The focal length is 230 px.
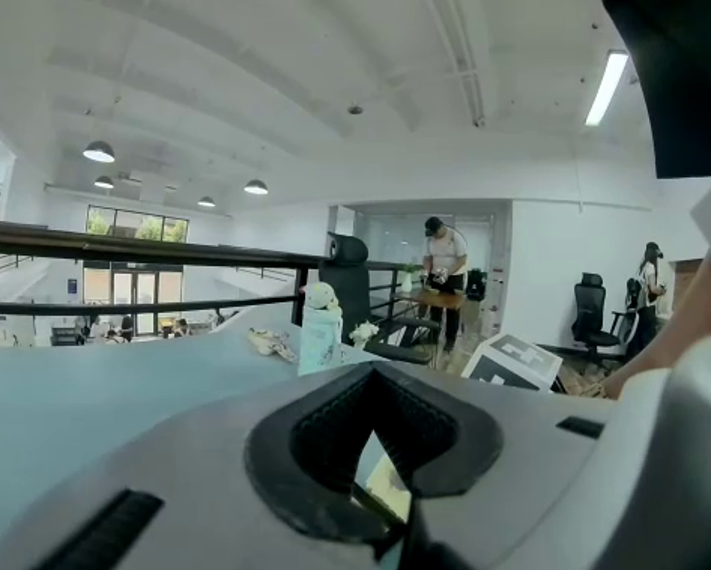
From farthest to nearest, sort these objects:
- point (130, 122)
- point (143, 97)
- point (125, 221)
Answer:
point (125, 221) > point (130, 122) > point (143, 97)

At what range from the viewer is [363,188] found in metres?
4.380

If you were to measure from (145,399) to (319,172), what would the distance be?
17.803 feet

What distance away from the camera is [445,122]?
343.2 cm

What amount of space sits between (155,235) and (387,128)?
6555mm

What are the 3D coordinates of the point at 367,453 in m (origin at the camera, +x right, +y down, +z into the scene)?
(0.025, 0.251, 0.308)

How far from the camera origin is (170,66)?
5.645 ft

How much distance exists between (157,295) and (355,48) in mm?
7470

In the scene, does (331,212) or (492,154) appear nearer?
(492,154)

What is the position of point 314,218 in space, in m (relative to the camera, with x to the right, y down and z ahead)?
(-0.918, -1.523, 4.978)

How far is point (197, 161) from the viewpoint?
4.464 meters

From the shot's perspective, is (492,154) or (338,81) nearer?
(338,81)

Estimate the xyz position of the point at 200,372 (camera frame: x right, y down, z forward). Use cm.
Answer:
(-32.3, 20.1, 41.0)

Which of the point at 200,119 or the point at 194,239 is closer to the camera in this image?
the point at 200,119

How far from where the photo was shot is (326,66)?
2.367m

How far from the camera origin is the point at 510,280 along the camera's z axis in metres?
3.207

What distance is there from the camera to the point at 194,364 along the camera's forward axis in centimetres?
42.9

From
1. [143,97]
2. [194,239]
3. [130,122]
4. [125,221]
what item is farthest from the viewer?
[194,239]

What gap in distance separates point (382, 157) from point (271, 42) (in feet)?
9.354

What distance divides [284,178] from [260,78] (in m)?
3.104

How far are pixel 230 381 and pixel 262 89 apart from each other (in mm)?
4329

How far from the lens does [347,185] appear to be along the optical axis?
4.537 meters

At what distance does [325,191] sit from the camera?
15.781ft
